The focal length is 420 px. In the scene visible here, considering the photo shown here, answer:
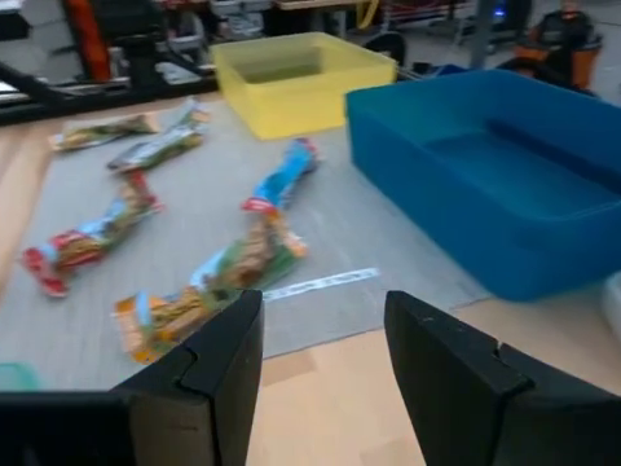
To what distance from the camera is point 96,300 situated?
0.283 meters

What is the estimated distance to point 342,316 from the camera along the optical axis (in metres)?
0.273

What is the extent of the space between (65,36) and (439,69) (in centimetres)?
244.1

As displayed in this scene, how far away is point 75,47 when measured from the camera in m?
2.381

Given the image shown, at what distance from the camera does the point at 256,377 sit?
3.53 inches

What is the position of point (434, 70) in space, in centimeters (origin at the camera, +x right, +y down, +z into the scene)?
(87.5, -115.6, 304.4)

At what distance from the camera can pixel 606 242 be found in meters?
0.254

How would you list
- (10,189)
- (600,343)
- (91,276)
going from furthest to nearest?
(10,189) > (91,276) > (600,343)

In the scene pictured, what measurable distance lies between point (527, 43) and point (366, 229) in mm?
2895

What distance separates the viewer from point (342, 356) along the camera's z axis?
249 millimetres

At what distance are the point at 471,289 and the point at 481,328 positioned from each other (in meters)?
0.033

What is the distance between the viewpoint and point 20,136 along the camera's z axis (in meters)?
0.532

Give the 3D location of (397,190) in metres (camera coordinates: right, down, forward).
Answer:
(0.073, -0.035, 0.360)

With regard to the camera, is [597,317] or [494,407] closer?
[494,407]

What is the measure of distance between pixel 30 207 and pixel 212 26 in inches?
86.34

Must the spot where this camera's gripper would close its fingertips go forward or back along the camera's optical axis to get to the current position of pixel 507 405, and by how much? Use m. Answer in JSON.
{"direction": "back", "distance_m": 0.050}

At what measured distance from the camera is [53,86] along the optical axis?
2.037 feet

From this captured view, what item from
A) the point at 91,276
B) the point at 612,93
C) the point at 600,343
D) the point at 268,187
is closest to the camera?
the point at 600,343

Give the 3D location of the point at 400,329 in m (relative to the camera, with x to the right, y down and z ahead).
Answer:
(0.020, 0.022, 0.096)

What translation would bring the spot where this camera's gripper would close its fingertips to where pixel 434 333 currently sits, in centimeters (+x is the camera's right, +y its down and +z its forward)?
(1.9, 0.0, -2.8)

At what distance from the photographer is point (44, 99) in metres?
0.603

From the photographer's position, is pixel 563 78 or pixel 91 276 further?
pixel 563 78

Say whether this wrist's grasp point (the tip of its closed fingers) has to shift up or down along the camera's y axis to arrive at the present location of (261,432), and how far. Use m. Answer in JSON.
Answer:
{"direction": "down", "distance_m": 0.083}

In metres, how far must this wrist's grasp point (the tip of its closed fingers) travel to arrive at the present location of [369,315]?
0.171

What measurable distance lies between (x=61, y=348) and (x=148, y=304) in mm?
64

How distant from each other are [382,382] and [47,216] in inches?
12.91

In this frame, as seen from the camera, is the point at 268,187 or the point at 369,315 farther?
the point at 268,187
